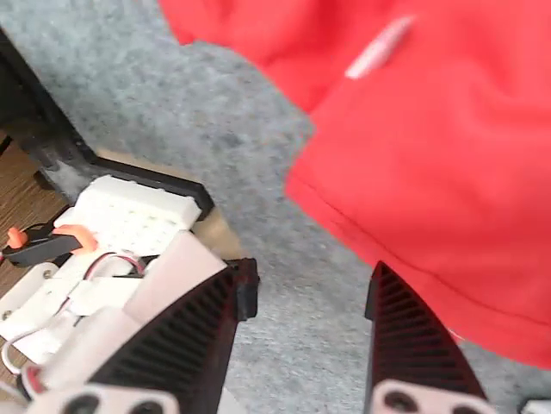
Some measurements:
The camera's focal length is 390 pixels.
Q1. What depth would a depth sensor at the camera report for point <135, 124>?
(A) 0.42 metres
(B) 0.27 metres
(C) 0.18 metres
(D) 0.12 metres
A1. (C) 0.18 metres

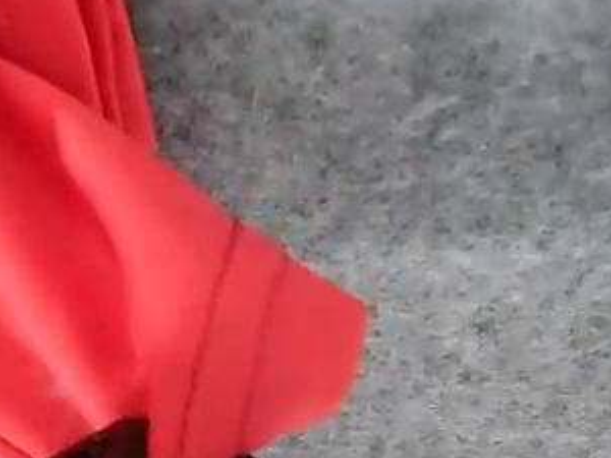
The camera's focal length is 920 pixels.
Q2. What depth would a depth sensor at the camera report for point <528, 271>?
(A) 0.04 metres
(B) 0.08 metres
(C) 0.16 metres
(D) 0.02 metres
A2. (C) 0.16 metres

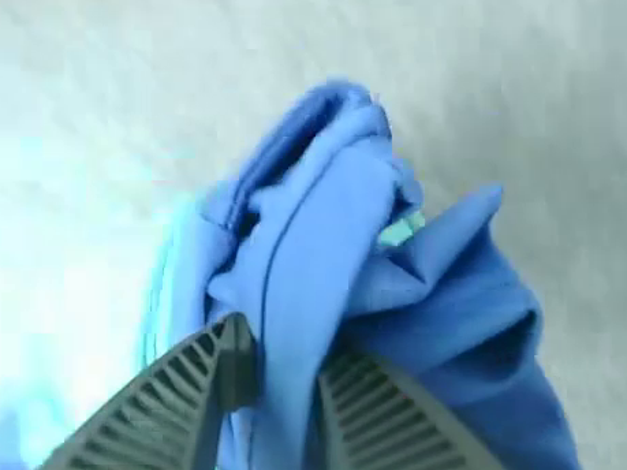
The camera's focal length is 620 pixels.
Q3. What depth would a depth sensor at the camera report for point <540, 208>?
(A) 0.29 metres
(B) 0.62 metres
A3. (A) 0.29 metres

